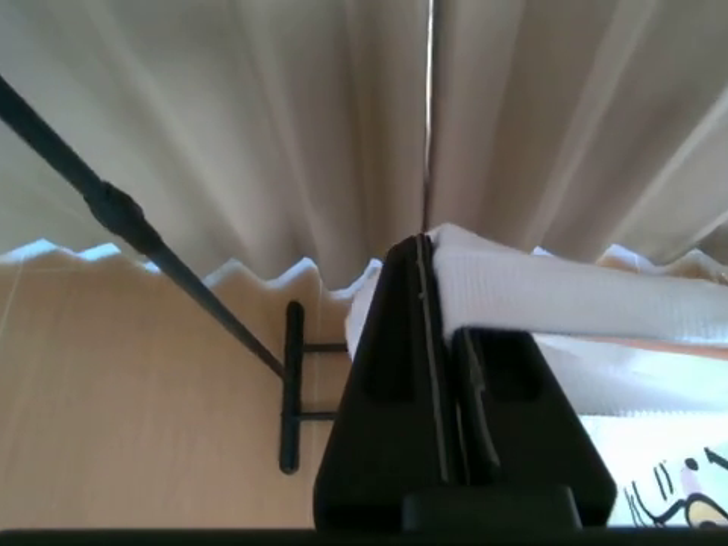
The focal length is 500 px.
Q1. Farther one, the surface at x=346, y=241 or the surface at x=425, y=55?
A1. the surface at x=346, y=241

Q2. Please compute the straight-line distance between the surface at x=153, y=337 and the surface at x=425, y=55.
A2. 0.971 metres

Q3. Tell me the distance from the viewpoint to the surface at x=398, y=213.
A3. 0.994 metres

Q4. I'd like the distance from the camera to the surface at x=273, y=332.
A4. 1.248 metres

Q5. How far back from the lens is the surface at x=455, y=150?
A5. 0.813 metres

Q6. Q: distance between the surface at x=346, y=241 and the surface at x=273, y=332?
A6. 0.312 metres

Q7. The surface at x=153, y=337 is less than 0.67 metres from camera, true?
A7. nope

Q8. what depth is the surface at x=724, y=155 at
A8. 0.777 metres

